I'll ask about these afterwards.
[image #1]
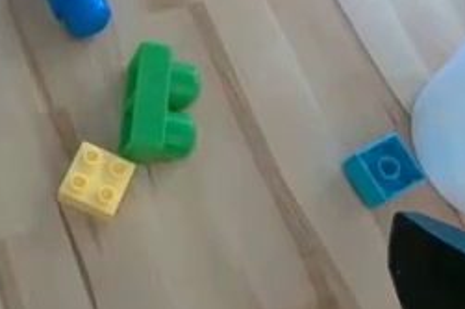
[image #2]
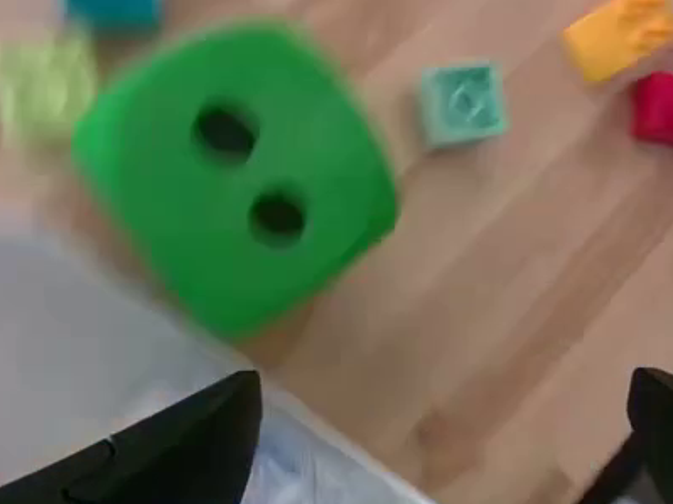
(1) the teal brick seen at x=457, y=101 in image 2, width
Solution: 38 mm
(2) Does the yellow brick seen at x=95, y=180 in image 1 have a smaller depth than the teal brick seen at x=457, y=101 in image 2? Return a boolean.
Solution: false
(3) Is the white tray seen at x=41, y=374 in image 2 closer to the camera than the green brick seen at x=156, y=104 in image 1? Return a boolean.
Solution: true
